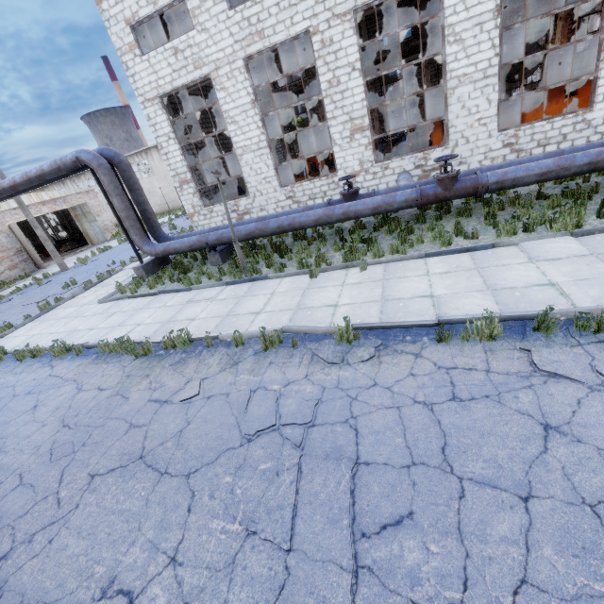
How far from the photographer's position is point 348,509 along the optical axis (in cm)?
305

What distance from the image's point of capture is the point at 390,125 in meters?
27.4

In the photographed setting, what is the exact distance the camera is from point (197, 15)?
1187 cm

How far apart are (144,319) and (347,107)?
11044mm

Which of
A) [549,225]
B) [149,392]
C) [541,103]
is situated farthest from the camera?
[541,103]

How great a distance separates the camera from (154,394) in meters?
5.70

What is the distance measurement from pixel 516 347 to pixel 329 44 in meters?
12.5

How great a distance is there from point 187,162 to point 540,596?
692 inches

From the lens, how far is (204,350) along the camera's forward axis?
6.63 meters

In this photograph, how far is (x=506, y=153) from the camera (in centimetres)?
1155

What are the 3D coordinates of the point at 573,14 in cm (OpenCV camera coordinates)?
(1912, -2025, 2128)

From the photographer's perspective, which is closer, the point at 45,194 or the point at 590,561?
the point at 590,561

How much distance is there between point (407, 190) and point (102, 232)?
104 feet

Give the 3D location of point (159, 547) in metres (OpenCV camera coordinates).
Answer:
(-1.54, 2.64, 3.24)

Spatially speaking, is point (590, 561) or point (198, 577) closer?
point (590, 561)

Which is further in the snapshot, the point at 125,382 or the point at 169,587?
the point at 125,382

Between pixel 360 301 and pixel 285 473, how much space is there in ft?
13.2

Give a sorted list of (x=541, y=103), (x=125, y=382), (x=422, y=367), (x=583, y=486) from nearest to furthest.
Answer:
(x=583, y=486)
(x=422, y=367)
(x=125, y=382)
(x=541, y=103)

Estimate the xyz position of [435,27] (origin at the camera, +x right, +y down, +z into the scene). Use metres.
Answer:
(10.38, -21.31, 23.47)

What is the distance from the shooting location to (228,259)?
12562 mm

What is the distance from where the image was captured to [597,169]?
7695mm

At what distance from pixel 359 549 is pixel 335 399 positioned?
184 cm

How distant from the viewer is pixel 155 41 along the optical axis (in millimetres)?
15125
